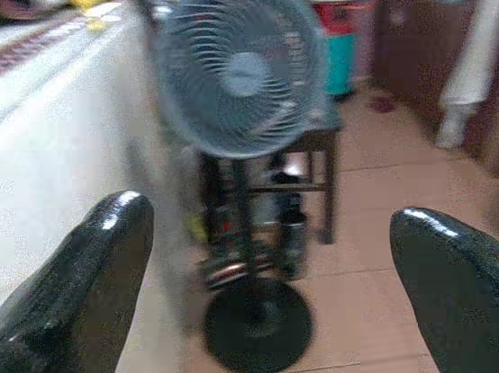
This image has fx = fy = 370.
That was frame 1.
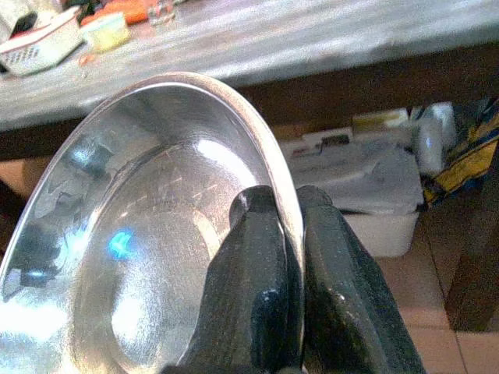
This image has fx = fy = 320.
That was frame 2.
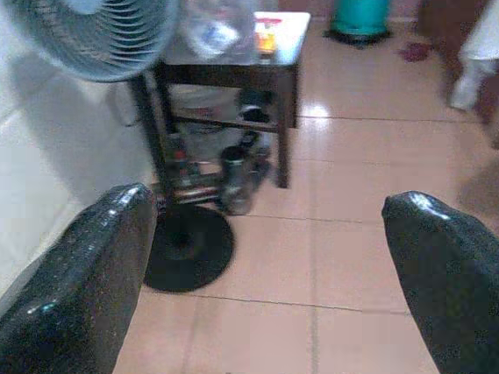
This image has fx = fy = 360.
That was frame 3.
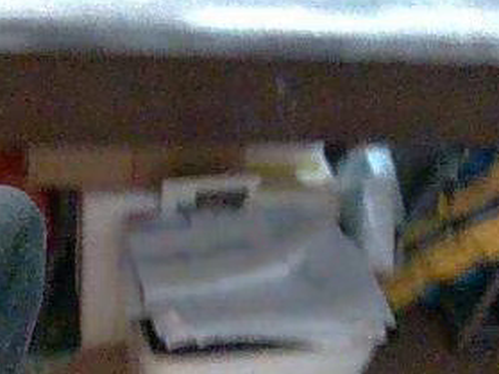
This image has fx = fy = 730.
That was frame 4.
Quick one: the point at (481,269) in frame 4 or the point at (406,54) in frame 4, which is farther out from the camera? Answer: The point at (481,269) in frame 4
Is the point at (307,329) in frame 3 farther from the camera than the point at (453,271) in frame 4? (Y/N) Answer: N
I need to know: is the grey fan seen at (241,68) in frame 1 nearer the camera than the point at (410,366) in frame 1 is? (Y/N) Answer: Y
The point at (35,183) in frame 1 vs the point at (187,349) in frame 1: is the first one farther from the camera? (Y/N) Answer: N
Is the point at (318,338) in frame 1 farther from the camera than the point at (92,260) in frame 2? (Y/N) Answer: Y
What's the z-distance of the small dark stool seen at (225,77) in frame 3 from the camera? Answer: Around 88 cm
